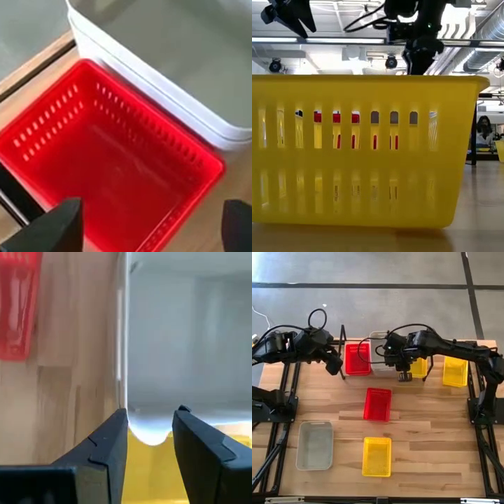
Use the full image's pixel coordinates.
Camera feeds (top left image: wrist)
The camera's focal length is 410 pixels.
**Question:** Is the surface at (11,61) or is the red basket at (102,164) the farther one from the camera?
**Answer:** The surface at (11,61).

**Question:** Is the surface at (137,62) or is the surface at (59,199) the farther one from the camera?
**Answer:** The surface at (59,199).

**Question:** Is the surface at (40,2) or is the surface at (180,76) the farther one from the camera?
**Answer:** The surface at (40,2).

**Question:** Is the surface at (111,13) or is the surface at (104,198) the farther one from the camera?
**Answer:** The surface at (111,13).

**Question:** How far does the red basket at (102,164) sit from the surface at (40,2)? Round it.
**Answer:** 134 centimeters.

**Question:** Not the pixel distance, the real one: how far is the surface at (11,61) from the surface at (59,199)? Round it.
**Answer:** 118 centimeters.

